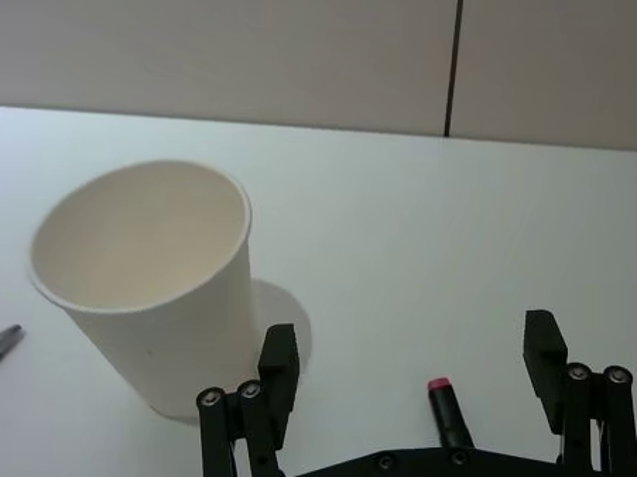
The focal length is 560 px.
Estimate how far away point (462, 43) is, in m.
0.41
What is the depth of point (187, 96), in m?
0.47
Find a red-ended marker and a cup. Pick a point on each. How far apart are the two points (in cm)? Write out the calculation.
Red-ended marker: at (447, 411), depth ≈ 28.4 cm
Cup: at (139, 254), depth ≈ 27.8 cm
Offset across the image ≈ 17.5 cm
Depth offset = 28.4 - 27.8 = 0.6 cm
Total distance = √(offset across the image² + depth offset²) = √(17.5² + 0.6²) = 17.5 cm
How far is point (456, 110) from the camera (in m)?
0.46
